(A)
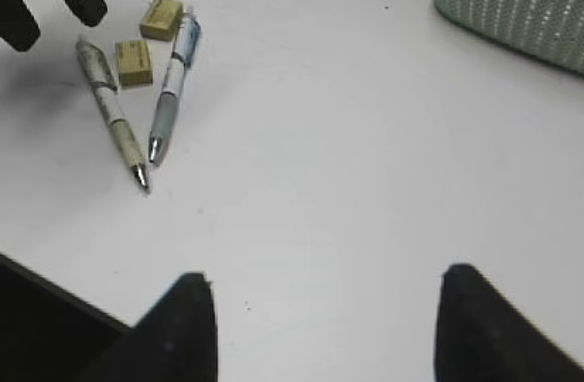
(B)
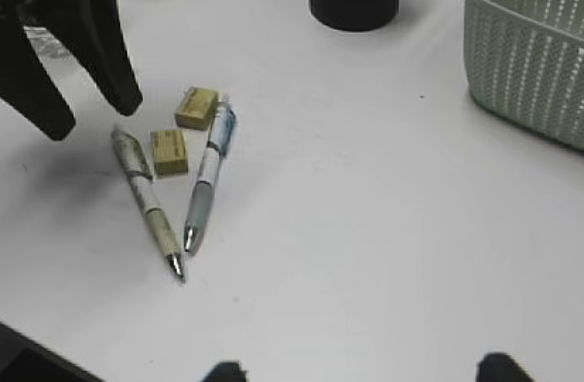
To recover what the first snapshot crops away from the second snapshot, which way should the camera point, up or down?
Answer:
Up.
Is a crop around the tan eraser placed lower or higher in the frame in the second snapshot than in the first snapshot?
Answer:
Lower.
